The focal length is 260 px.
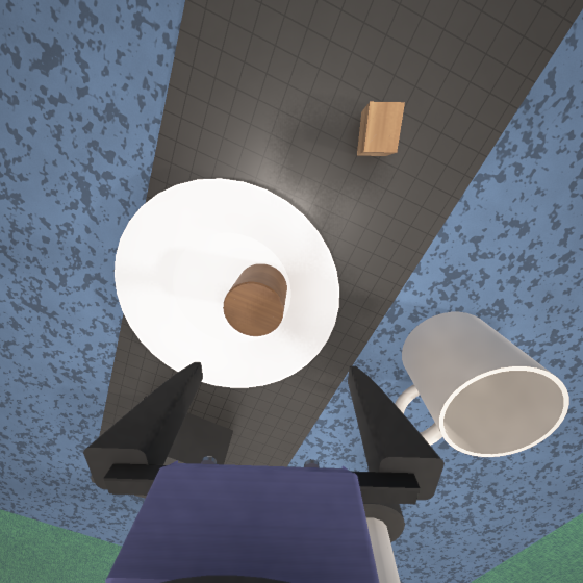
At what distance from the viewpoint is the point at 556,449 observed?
0.956 ft

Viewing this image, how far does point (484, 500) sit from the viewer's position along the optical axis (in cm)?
32.9

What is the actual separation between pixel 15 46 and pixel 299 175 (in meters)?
0.20

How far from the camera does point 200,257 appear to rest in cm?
21.8

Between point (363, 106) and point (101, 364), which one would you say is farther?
point (101, 364)

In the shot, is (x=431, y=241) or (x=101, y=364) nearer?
(x=431, y=241)

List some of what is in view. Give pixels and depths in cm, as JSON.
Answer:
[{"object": "plate", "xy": [202, 263], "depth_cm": 22.0}, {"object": "cylinder", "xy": [256, 301], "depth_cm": 18.1}, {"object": "block", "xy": [380, 128], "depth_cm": 16.1}, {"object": "mug", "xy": [487, 402], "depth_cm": 22.8}]

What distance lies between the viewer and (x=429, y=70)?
0.17 m

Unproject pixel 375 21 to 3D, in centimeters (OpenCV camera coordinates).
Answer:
(5.1, -16.6, 16.1)

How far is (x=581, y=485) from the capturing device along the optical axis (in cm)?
31.2

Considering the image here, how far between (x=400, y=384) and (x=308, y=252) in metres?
0.17

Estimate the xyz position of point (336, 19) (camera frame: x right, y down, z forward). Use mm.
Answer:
(28, -167, 161)

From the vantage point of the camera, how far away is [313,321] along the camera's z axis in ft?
0.74

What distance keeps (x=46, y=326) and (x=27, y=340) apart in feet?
0.10

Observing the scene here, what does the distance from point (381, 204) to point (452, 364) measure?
128 mm

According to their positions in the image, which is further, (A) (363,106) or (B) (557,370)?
(B) (557,370)

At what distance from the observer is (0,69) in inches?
7.06

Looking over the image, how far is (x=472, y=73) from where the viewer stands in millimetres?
168
